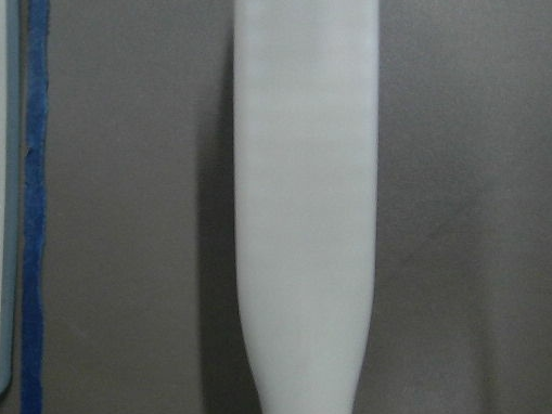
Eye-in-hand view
How far does the camera sit from the surface at (x=122, y=35)? A rough figure will do.
216mm
Tell me the distance from the camera to the surface at (x=176, y=146). A rough figure will do.
213mm
Q: distance between the surface at (x=499, y=377) and the surface at (x=131, y=61)? A rough figure will do.
203mm
